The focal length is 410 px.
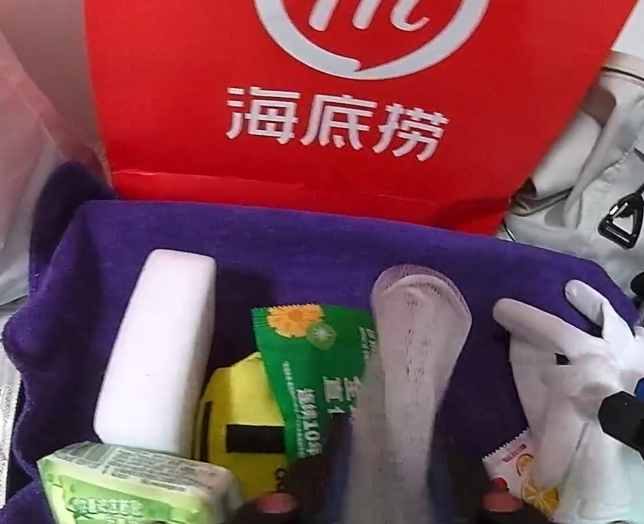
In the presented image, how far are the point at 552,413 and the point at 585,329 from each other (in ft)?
0.267

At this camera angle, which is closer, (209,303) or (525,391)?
(209,303)

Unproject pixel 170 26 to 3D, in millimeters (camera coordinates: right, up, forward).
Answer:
(-62, 93, 131)

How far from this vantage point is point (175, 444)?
110mm

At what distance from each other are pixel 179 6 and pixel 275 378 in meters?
0.148

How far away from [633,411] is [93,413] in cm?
22.4

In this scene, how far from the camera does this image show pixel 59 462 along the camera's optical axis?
10.1cm

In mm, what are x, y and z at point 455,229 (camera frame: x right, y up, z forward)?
(76, 20, 226)

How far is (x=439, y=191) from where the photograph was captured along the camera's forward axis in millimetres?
204

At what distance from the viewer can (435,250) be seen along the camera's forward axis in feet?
0.719

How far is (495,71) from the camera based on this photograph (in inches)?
5.87

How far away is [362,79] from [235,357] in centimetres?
13.5

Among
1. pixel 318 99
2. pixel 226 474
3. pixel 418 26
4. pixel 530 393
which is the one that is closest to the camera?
pixel 226 474

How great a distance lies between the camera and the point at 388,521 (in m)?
0.103

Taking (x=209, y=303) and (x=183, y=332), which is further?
(x=209, y=303)

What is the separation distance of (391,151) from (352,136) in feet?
0.066

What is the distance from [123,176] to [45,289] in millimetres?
69

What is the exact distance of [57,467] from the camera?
3.94 inches

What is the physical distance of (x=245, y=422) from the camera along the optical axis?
0.466 ft

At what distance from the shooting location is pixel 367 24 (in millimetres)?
135

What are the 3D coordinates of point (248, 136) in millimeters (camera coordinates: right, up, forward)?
(-34, 57, 176)

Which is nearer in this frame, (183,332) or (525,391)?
(183,332)

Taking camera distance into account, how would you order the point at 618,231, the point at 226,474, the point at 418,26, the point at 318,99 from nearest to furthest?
1. the point at 226,474
2. the point at 418,26
3. the point at 318,99
4. the point at 618,231
